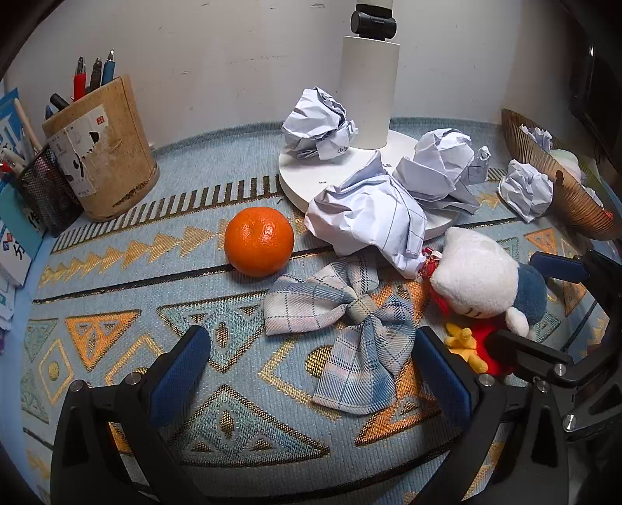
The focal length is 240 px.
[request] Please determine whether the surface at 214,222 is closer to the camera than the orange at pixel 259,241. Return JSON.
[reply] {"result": false}
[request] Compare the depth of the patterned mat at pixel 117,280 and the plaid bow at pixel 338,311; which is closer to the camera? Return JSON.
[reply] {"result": "plaid bow"}
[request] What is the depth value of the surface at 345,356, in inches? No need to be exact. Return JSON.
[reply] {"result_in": 5}
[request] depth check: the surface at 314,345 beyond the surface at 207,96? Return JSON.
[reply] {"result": false}
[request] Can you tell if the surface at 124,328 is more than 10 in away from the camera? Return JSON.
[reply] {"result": false}
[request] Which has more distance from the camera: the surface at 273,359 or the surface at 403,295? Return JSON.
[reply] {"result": "surface at 403,295"}
